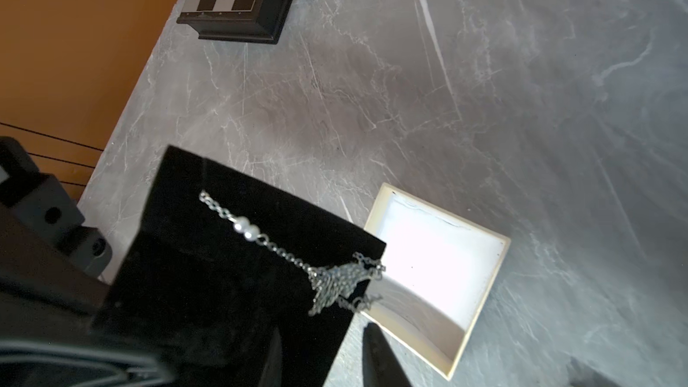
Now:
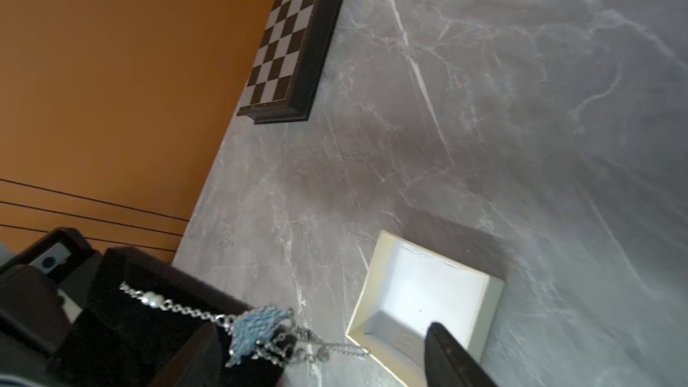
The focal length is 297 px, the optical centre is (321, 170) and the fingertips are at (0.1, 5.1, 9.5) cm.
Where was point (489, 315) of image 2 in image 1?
[494, 275]
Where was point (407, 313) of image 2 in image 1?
[396, 271]
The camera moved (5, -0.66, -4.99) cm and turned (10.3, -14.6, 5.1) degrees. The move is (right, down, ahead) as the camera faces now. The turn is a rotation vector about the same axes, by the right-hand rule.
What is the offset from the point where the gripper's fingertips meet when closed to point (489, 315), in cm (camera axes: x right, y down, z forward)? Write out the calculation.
In image 1: (494, 275)
Lens distortion: small
Without the rotation = (494, 275) rotated by (-10.3, 14.6, -5.1) degrees = (657, 349)
Shift in x = 657 - 489 = 168 px
Pixels from centre = 657 - 321 = 336 px
Depth = (focal length · move right - pixels from centre · move ahead) / shift = (297 · 5 - 336 · (-4.99)) / 168 = (1485 - (-1676.64)) / 168 = 3161.64 / 168 = 18.8 cm
Right of the camera ≈ 10.7 cm
Down from the camera ≈ 8.6 cm
From the fingertips = (right, down, depth) - fingertips = (10.7, 8.6, 18.8) - (0.1, 5.1, 9.5) = (10.6, 3.5, 9.3) cm
Between the fingers? no
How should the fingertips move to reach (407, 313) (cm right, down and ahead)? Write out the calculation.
In image 1: (396, 271)
Lens distortion: small
Without the rotation = (396, 271) rotated by (-10.3, 14.6, -5.1) degrees = (509, 339)
Shift in x = 509 - 407 = 102 px
Pixels from centre = 509 - 321 = 188 px
Depth = (focal length · move right - pixels from centre · move ahead) / shift = (297 · 5 - 188 · (-4.99)) / 102 = (1485 - (-938.12)) / 102 = 2423.12 / 102 = 23.8 cm
Right of the camera ≈ 6.9 cm
Down from the camera ≈ 10.7 cm
From the fingertips = (right, down, depth) - fingertips = (6.9, 10.7, 23.8) - (0.1, 5.1, 9.5) = (6.8, 5.6, 14.3) cm
Between the fingers? no
